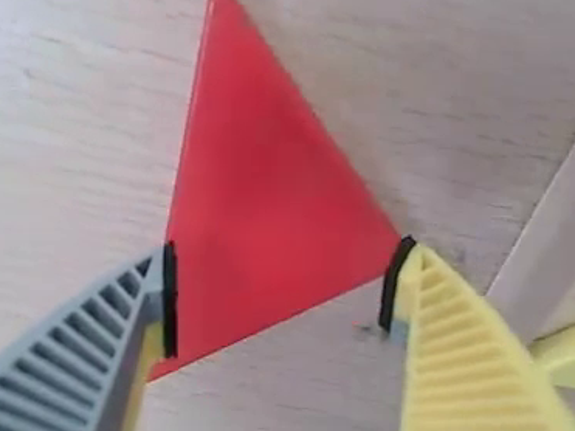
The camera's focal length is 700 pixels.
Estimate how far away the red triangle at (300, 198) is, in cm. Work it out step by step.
Real size ≈ 4.4 cm
Opposite edges: (175, 177), (386, 214)
Size in the image = sqrt((386 - 175)^2 + (214 - 177)^2) = 214 px
Depth = focal length * real size / size in the image = 700 * 4.4 / 214 = 14.4 cm
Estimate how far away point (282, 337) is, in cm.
16.9
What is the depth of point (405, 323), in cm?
11.9
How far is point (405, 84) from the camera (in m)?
0.128
